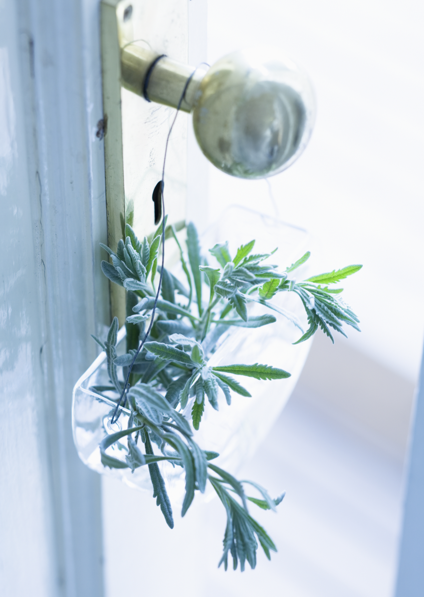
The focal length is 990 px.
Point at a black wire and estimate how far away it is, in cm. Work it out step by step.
Location: (158, 292)
Edge pixels: (110, 424), (203, 63)
Apparent size = √((203 - 110)² + (424 - 63)²) = 373 px
Actual size ≈ 15.4 cm
Depth = focal length · actual size / apparent size = 990 · 15.4 / 373 = 40.9 cm
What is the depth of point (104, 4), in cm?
38.0
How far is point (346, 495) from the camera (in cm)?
64.8
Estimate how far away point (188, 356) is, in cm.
40.1
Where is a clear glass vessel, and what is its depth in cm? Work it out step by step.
Location: (230, 350)
Edge pixels: (120, 476), (306, 235)
Apparent size = √((306 - 120)² + (476 - 235)²) = 304 px
Actual size ≈ 14.5 cm
Depth = focal length · actual size / apparent size = 990 · 14.5 / 304 = 47.2 cm
